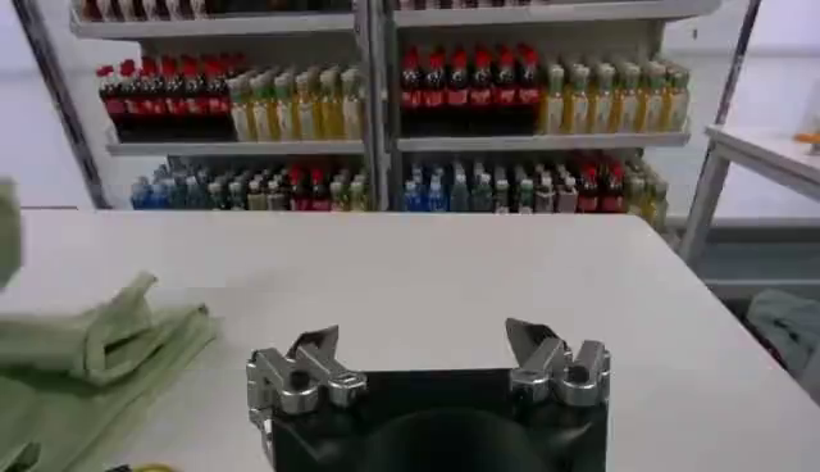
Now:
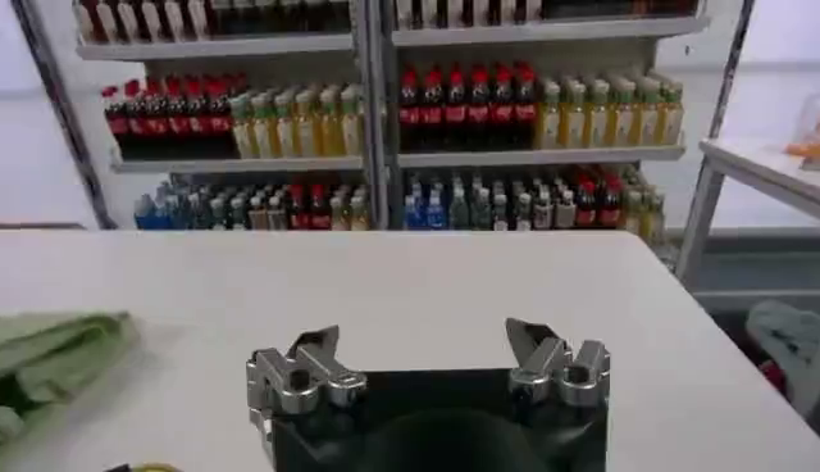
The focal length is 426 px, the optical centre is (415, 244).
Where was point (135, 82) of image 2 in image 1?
[130, 62]
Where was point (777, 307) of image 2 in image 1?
[778, 296]
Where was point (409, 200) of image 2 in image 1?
[410, 186]
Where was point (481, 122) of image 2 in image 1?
[483, 106]
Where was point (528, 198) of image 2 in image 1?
[530, 184]
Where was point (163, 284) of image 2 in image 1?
[158, 266]
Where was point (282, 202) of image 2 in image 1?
[281, 186]
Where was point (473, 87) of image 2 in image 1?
[476, 70]
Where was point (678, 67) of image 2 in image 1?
[685, 52]
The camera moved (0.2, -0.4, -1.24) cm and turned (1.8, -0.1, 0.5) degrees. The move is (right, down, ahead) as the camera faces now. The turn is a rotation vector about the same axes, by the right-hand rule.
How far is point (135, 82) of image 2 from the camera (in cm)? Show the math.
Match in image 1: (130, 62)
Lens distortion: small
With the camera's turn undone = (130, 62) rotated by (-1.8, 0.1, -0.5) degrees = (133, 80)
Shift in x = 133 − 135 = -2 px, too small to triangulate
Depth ≈ 142.5 cm
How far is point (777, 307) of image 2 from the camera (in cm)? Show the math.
Match in image 1: (778, 296)
Lens distortion: small
With the camera's turn undone = (778, 296) rotated by (-1.8, 0.1, -0.5) degrees = (781, 307)
Shift in x = 781 − 777 = 4 px, too small to triangulate
Depth ≈ 116.8 cm
